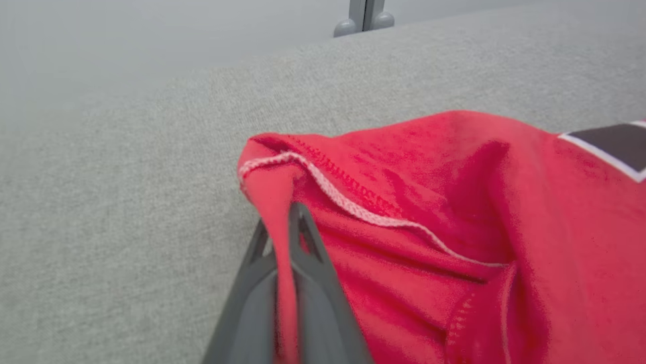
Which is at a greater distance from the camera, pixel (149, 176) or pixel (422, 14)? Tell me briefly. Pixel (422, 14) is the more distant one.
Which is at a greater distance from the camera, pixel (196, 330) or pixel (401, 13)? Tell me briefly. Pixel (401, 13) is the more distant one.
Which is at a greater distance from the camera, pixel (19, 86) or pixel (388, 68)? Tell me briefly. Pixel (19, 86) is the more distant one.
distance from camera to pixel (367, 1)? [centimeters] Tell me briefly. It's about 56.5 centimetres away.
